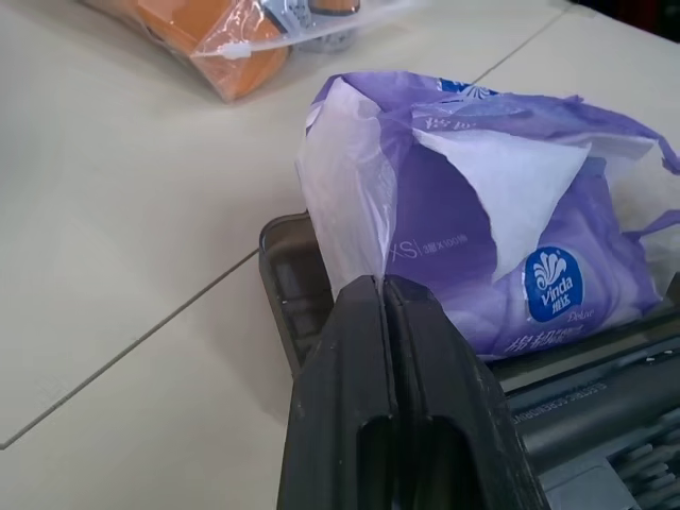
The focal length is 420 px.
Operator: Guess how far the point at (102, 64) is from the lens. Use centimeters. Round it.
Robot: 24 centimeters.
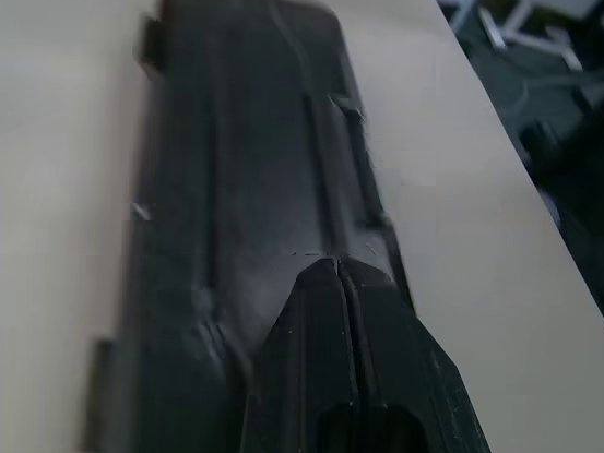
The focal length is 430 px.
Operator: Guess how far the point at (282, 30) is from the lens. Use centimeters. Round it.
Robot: 18 centimeters.
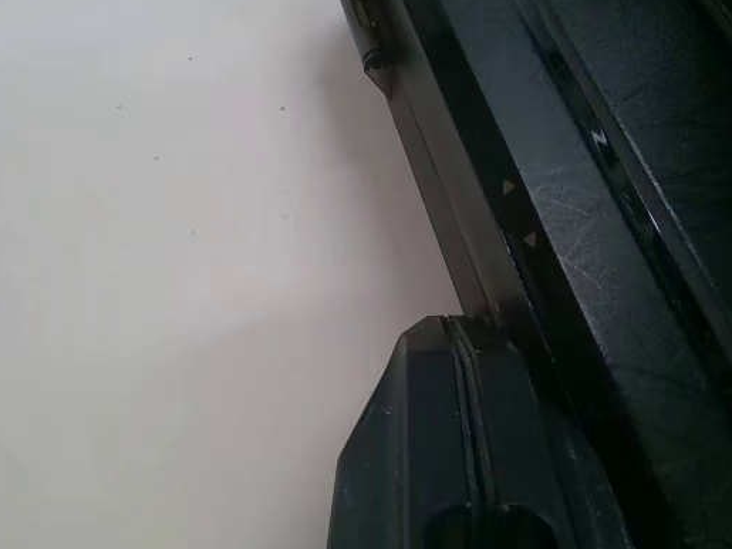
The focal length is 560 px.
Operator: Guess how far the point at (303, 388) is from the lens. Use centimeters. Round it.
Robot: 10 centimeters.
